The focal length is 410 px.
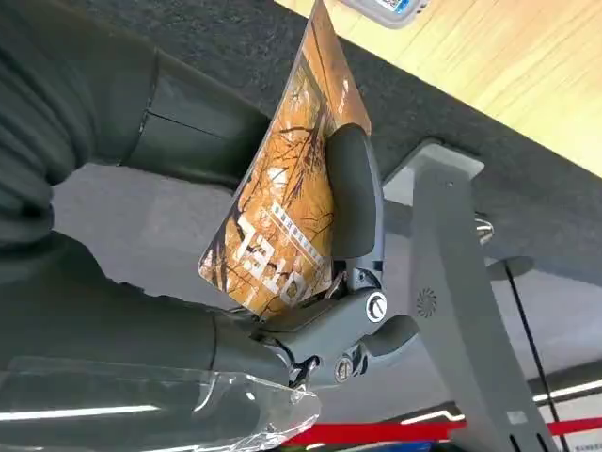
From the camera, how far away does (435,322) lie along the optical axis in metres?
1.176

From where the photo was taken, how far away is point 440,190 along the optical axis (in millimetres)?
1372

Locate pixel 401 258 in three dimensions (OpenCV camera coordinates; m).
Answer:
(0.521, 0.168, 2.069)

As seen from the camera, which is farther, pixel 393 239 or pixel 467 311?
pixel 393 239

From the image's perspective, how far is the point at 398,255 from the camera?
204.6 cm

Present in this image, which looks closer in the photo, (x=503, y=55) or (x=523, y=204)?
(x=503, y=55)

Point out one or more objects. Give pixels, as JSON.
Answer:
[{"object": "orange patterned card", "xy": [288, 198]}, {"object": "sensor", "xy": [393, 8]}]

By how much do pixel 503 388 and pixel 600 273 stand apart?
1.946 m

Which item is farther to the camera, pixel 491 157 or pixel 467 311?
pixel 491 157

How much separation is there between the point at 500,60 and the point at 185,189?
1430 millimetres

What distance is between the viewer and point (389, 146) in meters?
1.402

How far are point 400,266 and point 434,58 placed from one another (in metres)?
1.962

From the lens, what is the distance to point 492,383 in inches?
39.66

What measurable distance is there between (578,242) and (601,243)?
0.161 metres

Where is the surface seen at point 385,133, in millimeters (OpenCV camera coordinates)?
(285, -311, 1351)

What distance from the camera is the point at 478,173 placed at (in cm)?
153.5

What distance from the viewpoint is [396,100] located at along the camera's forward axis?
4.053ft

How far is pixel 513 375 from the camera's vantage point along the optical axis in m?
1.055
